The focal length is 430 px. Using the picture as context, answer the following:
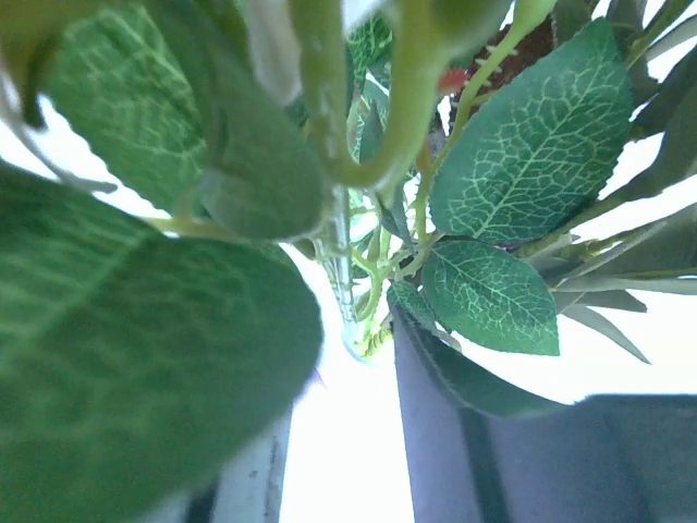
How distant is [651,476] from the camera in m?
0.033

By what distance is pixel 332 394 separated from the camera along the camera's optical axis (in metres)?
0.373

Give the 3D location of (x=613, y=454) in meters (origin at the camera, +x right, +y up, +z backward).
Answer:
(0.023, -0.016, -0.037)

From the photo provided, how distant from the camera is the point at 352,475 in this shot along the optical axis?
0.356 metres

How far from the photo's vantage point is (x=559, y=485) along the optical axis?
4.6cm

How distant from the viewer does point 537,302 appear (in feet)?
0.410

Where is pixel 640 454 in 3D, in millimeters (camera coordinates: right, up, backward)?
(23, -15, -33)

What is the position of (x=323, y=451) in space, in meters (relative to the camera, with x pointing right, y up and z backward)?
(-0.022, -0.156, -0.358)

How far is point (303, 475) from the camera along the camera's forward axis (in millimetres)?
351

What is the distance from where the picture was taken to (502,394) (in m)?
0.074

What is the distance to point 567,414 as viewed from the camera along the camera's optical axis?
0.131 feet

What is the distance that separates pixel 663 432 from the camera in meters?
0.032
